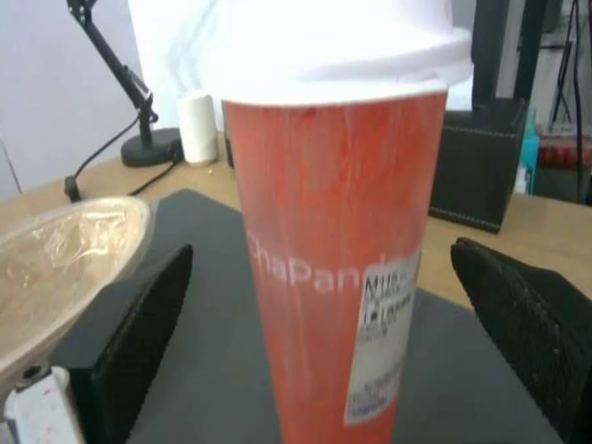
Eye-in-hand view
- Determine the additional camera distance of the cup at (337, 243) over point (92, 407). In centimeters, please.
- 2.2 centimeters
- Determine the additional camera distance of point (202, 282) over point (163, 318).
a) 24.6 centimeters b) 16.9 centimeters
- a
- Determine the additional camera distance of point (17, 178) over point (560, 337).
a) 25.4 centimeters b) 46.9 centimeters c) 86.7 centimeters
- c
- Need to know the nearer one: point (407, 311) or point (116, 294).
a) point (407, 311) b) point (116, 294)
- b
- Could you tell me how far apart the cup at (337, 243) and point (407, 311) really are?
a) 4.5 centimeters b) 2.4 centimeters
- a
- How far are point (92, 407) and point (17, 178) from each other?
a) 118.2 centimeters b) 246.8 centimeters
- a
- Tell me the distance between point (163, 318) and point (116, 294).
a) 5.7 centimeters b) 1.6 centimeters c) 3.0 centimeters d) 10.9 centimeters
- b
